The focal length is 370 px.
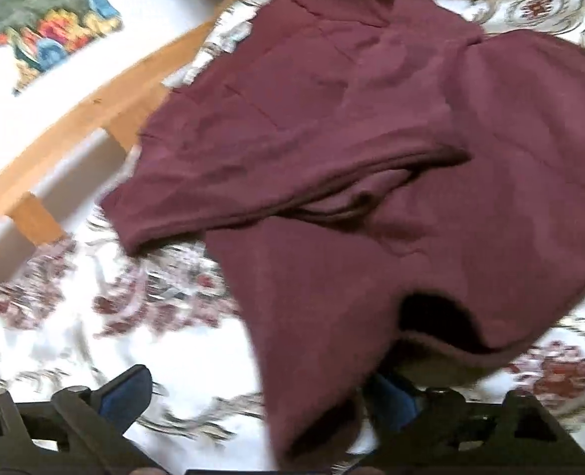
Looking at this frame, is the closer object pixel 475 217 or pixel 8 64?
pixel 475 217

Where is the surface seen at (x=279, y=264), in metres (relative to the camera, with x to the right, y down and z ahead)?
(-0.008, 0.016, 0.227)

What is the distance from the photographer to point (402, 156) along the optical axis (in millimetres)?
248

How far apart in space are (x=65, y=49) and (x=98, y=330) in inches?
19.72

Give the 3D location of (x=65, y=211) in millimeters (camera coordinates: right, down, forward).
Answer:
(-318, -45, 458)

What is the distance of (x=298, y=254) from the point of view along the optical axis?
0.750ft

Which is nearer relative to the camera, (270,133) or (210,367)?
(210,367)

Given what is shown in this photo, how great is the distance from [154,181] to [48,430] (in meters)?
0.302

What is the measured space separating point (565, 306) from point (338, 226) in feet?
0.490

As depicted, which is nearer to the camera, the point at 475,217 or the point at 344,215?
the point at 475,217

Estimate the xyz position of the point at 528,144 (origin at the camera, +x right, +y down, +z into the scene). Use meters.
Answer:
(0.156, -0.065, 0.205)

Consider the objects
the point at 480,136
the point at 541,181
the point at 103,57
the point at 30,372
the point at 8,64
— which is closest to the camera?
the point at 541,181

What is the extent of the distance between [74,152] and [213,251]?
1.133 ft

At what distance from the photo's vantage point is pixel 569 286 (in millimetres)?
136

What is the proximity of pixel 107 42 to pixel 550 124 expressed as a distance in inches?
24.96

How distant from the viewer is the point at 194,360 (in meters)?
0.215

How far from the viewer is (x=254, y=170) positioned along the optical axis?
12.23 inches

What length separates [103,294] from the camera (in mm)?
287

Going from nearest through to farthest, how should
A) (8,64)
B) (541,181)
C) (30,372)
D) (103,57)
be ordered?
(541,181)
(30,372)
(8,64)
(103,57)

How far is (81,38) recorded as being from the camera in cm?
48.8

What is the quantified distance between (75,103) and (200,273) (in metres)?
0.429

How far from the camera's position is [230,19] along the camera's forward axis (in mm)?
479

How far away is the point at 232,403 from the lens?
0.603 feet
